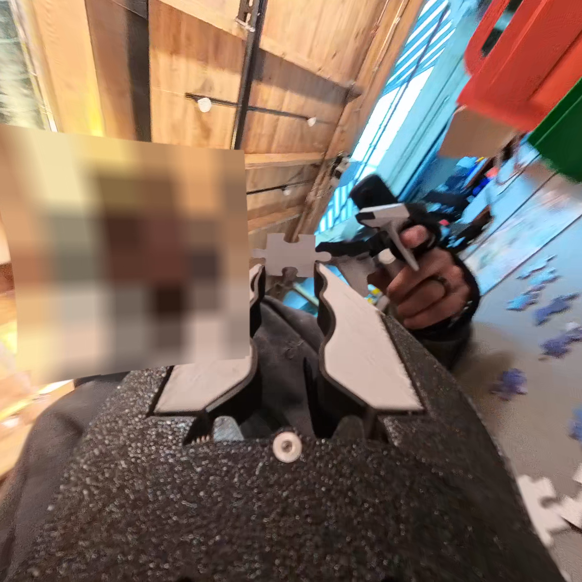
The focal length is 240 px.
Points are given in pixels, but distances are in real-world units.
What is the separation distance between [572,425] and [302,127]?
5.013 meters

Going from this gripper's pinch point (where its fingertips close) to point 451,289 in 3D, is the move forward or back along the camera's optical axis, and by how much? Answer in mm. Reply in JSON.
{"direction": "forward", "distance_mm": 95}

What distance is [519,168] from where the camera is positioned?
86.7 centimetres

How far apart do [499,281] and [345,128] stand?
5551mm

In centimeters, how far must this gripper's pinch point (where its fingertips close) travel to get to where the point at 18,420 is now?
465.3

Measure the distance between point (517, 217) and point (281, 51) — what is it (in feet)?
11.060

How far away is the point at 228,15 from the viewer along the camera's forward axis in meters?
2.277

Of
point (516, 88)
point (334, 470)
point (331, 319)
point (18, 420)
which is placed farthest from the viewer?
point (18, 420)

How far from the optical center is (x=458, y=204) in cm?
263.9

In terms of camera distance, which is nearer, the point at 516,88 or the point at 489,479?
the point at 489,479

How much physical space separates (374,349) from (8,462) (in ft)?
15.450

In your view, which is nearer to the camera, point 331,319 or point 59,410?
point 331,319

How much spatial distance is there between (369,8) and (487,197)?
4580mm

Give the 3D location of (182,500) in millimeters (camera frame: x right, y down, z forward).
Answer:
(-20, 38, 44)

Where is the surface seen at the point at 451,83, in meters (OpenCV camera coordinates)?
(3.129, -4.059, 4.769)

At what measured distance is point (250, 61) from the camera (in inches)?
91.82

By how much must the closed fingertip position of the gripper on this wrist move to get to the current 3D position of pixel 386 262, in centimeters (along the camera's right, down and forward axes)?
(11.0, -1.8, 12.5)

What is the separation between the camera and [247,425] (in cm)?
33.3

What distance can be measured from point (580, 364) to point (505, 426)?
2.79 inches

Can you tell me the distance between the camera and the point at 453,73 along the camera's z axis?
15.385 ft

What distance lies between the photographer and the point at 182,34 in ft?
7.067

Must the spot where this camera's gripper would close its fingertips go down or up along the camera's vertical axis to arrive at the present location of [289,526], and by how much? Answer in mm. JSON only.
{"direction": "down", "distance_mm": 55}

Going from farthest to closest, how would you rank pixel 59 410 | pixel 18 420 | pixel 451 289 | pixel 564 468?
pixel 18 420, pixel 59 410, pixel 451 289, pixel 564 468

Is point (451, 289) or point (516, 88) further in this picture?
point (516, 88)

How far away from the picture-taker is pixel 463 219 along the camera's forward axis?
139.6 cm

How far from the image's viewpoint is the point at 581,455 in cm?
14.2

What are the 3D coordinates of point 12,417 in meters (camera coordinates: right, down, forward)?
(-3.343, 1.517, 2.935)
